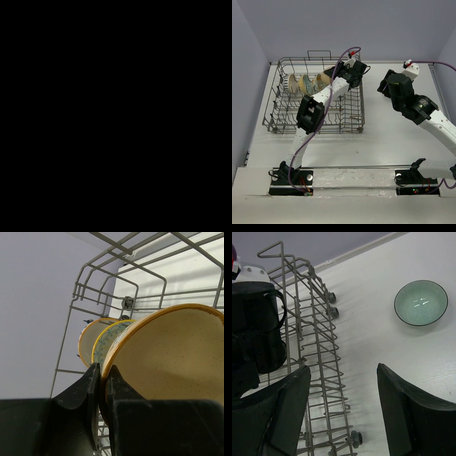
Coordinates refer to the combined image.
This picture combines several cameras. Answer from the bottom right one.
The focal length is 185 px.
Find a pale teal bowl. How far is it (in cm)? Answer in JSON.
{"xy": [420, 303], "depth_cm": 44.1}
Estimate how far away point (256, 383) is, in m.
0.237
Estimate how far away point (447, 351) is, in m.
0.407
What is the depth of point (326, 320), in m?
0.532
